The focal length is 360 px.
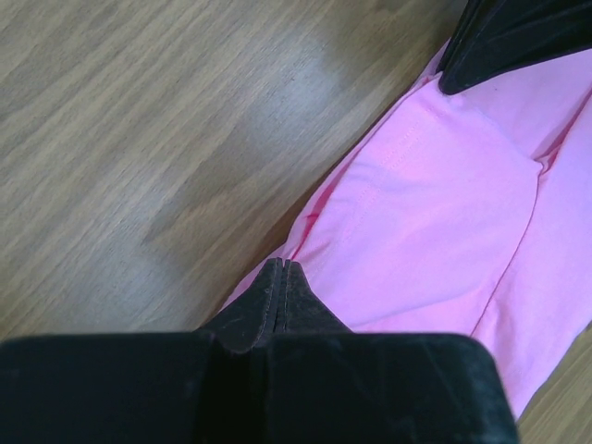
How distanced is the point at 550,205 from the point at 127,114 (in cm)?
26.5

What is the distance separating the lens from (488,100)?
23.0cm

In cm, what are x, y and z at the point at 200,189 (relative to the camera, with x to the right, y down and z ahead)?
(-5.4, -2.1, 19.9)

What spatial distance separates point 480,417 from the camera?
2.9 cm

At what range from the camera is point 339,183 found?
211mm

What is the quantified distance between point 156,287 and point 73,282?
0.042m

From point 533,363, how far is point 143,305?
0.239 metres

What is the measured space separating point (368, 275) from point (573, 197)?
0.510 feet

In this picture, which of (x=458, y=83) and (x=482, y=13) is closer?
(x=482, y=13)

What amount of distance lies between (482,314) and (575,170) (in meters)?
0.117

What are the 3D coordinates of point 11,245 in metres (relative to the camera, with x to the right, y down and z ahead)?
(-0.145, 0.009, 0.180)

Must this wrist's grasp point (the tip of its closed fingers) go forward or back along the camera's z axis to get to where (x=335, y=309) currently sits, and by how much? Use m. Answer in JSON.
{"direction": "forward", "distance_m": 0.062}

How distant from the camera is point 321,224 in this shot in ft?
0.680

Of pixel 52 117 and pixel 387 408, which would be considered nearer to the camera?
pixel 387 408

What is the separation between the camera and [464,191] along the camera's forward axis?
224 mm

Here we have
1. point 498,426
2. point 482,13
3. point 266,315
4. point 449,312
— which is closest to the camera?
point 498,426

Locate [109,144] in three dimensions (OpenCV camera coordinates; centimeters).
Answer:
(-9.8, -4.3, 18.6)

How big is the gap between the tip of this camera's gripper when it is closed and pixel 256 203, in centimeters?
6.8

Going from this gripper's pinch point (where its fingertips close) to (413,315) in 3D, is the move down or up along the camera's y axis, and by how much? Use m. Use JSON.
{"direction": "down", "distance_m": 0.039}

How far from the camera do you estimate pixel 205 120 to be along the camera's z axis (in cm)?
19.6

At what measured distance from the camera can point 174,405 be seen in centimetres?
3.1

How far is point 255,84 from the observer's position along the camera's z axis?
0.659 ft

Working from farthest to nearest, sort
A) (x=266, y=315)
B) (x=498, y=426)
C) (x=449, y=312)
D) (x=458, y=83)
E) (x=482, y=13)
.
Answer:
1. (x=449, y=312)
2. (x=458, y=83)
3. (x=482, y=13)
4. (x=266, y=315)
5. (x=498, y=426)

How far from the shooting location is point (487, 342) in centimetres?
23.4

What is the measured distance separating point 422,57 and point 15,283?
261mm

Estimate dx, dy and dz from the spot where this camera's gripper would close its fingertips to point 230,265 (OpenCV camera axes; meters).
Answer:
(-0.033, 0.005, 0.058)

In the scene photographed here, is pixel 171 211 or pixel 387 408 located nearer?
pixel 387 408
